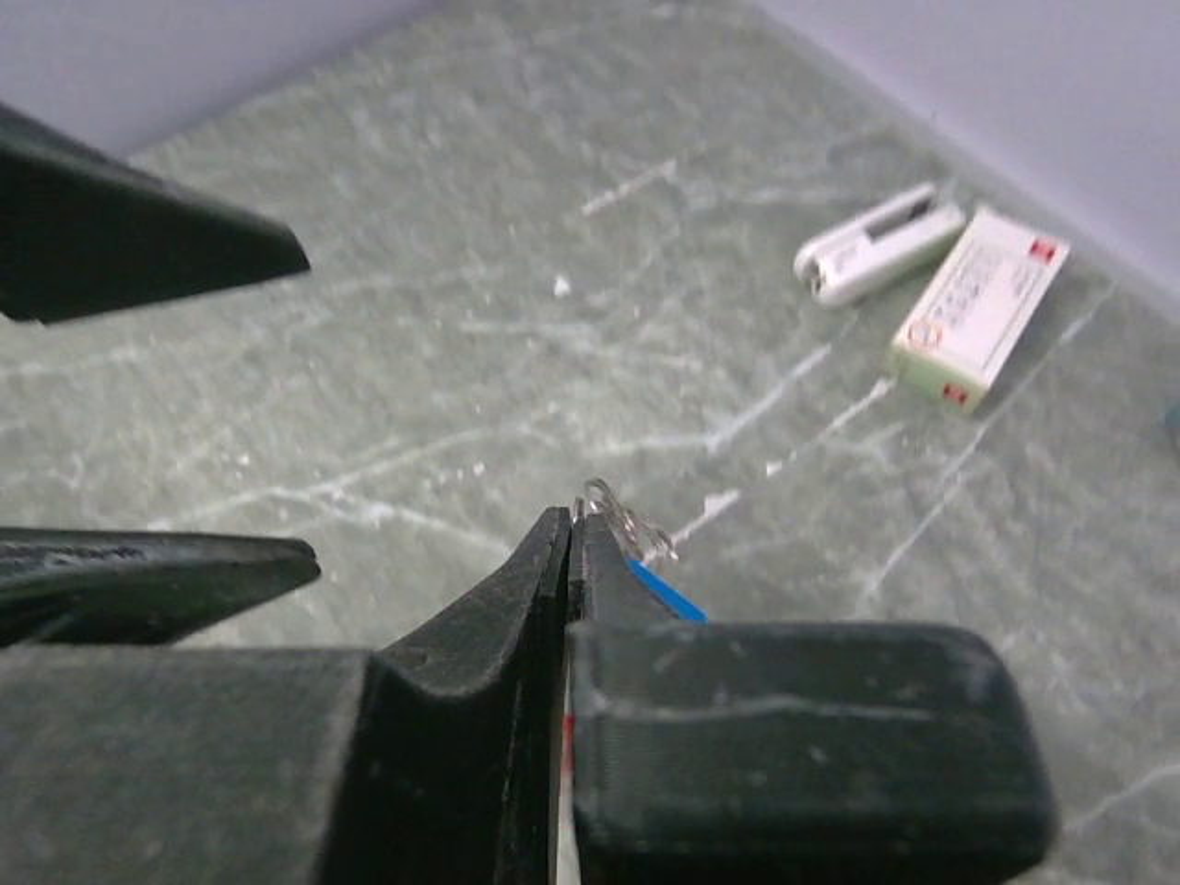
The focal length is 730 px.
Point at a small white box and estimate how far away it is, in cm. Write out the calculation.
Pixel: (952, 345)
Edges: (931, 281), (1020, 333)
Span in pixels = sqrt((1020 - 931)^2 + (333 - 281)^2) = 103 px
True span ≈ 5.4 cm
Depth = focal length * true span / span in pixels = 730 * 5.4 / 103 = 38.3 cm
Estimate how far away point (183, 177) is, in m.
0.55
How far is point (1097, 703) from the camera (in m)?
0.34
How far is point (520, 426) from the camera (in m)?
0.43
